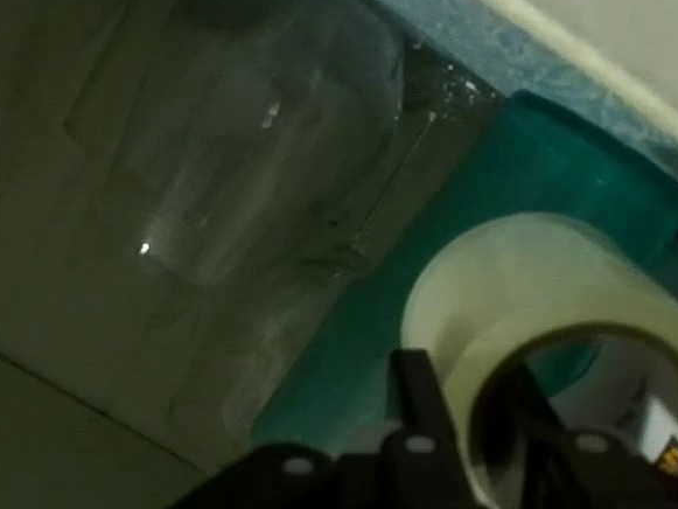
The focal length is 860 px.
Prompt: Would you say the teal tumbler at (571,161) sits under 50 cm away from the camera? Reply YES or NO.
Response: YES

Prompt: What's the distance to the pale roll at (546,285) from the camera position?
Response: 15.7 cm

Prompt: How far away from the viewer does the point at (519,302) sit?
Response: 15.5 cm

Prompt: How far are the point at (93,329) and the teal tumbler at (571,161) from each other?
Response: 32.1 cm

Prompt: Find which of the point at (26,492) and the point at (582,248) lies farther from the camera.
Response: the point at (26,492)

